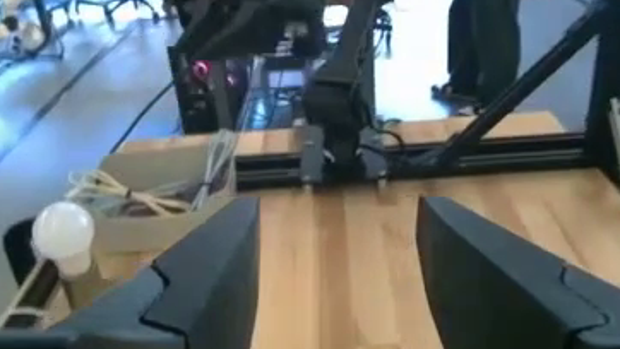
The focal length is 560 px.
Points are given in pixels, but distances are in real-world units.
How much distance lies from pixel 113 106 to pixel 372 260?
2.975 m

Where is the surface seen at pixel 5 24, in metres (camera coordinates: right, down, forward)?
(-2.311, -1.134, 4.034)

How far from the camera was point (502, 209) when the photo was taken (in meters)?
0.735

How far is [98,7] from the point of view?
15.932ft

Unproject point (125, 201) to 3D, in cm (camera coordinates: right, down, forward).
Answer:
(-25.7, 3.6, 76.9)

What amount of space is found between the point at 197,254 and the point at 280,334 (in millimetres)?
532

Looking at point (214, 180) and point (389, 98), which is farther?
point (389, 98)

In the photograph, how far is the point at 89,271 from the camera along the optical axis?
0.580 metres

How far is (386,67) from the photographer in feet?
10.941

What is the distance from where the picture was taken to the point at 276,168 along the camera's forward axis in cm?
84.7

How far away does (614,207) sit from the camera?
2.347 feet

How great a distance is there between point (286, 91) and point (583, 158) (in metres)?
1.926

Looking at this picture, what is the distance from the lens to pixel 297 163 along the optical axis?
2.790 feet

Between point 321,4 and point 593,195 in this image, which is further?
point 593,195

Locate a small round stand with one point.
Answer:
(77, 279)

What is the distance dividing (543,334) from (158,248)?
68.6 centimetres

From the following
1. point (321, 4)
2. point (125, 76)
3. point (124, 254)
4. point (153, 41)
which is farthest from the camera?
point (153, 41)

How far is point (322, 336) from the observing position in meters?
0.582
